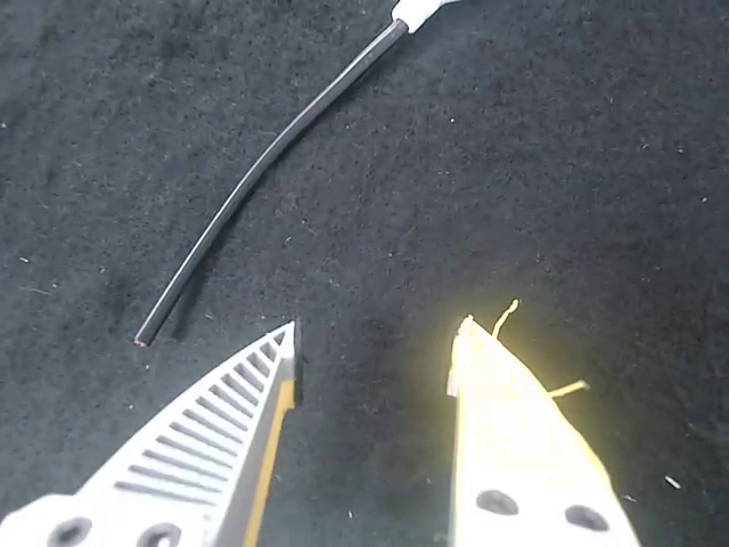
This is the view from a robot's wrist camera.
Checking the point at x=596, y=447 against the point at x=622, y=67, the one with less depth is the point at x=596, y=447.
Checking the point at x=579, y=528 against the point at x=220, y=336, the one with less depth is the point at x=579, y=528.
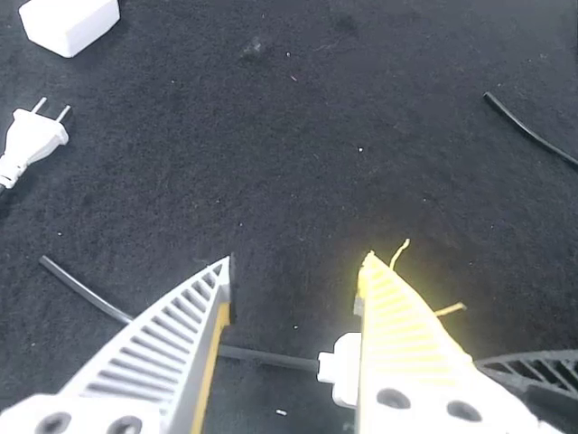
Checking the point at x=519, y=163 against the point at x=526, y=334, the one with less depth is the point at x=526, y=334.
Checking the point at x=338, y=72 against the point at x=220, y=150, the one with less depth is the point at x=220, y=150.
